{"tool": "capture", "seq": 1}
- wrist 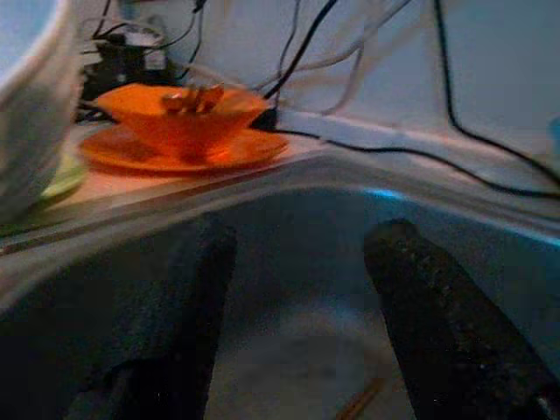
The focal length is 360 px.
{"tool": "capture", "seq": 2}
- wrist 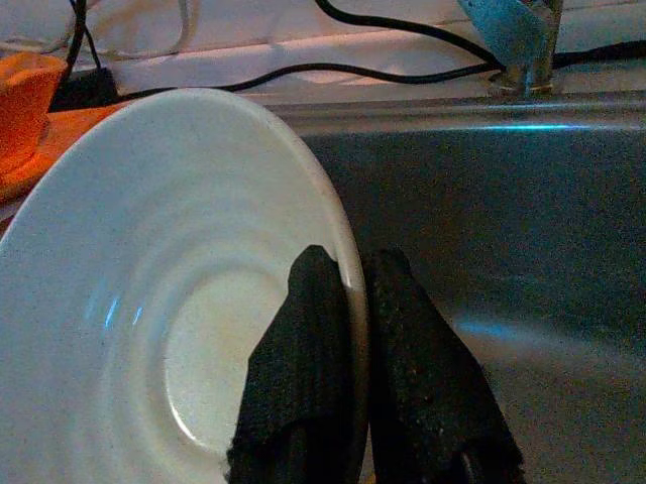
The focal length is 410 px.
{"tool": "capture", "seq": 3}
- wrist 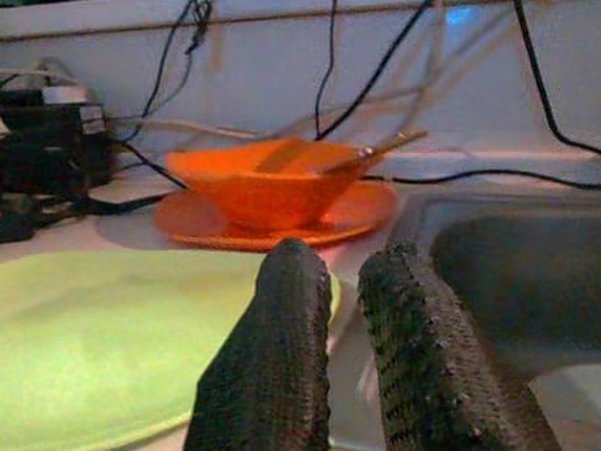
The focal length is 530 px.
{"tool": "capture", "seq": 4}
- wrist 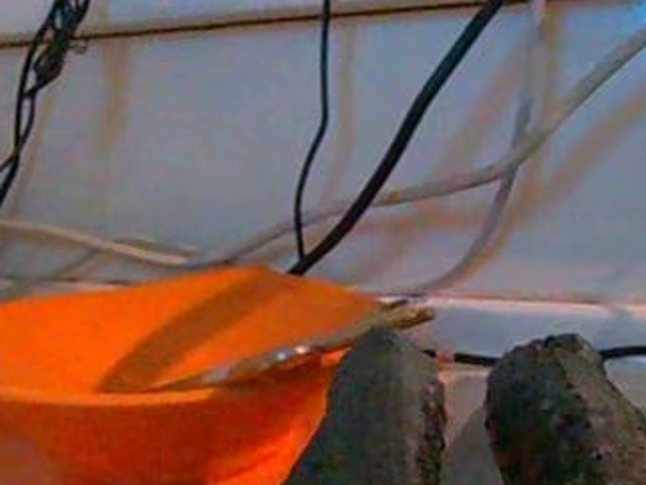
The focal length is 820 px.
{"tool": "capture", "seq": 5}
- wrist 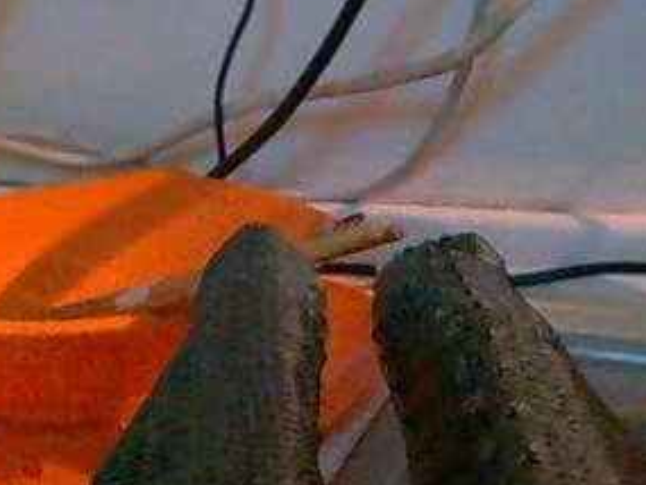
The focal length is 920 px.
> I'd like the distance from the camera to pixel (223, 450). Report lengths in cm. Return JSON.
{"estimate_cm": 6.7}
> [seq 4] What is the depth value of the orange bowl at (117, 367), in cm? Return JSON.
{"estimate_cm": 38.6}
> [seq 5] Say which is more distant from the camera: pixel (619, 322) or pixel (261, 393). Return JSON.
{"estimate": "pixel (619, 322)"}
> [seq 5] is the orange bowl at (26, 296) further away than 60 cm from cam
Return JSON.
{"estimate": false}
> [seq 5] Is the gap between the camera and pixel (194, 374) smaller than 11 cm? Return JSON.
{"estimate": true}
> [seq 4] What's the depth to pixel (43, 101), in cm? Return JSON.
{"estimate_cm": 54.8}
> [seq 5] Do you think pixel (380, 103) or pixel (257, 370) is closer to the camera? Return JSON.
{"estimate": "pixel (257, 370)"}
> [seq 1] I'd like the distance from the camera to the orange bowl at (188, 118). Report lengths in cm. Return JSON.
{"estimate_cm": 32.4}
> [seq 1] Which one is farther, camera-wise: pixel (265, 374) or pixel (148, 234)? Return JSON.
{"estimate": "pixel (265, 374)"}
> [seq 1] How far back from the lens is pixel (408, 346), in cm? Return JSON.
{"estimate_cm": 7.6}
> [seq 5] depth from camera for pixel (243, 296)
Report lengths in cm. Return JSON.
{"estimate_cm": 8.7}
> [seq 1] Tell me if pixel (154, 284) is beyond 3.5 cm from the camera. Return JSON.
{"estimate": true}
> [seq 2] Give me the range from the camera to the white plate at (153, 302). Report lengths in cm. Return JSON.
{"estimate_cm": 15.9}
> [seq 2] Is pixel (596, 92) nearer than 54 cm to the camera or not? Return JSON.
{"estimate": true}
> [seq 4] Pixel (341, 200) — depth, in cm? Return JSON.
{"estimate_cm": 44.8}
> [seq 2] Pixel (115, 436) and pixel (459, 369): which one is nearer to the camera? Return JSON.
{"estimate": "pixel (459, 369)"}
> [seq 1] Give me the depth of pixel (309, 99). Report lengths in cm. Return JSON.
{"estimate_cm": 48.7}
